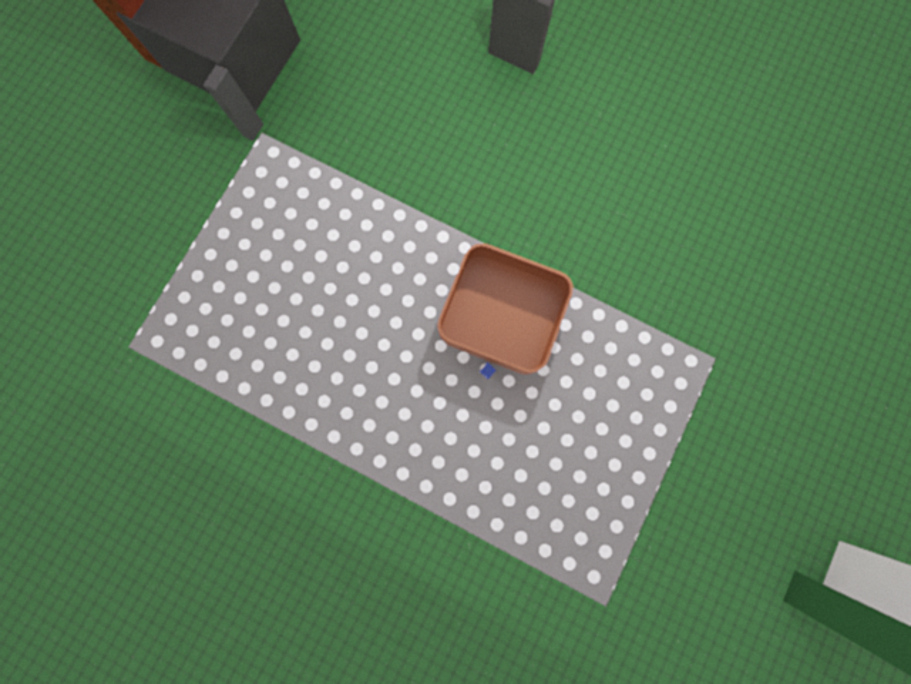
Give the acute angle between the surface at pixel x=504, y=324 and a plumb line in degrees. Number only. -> 90
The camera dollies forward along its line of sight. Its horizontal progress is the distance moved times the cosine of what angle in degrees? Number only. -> 82
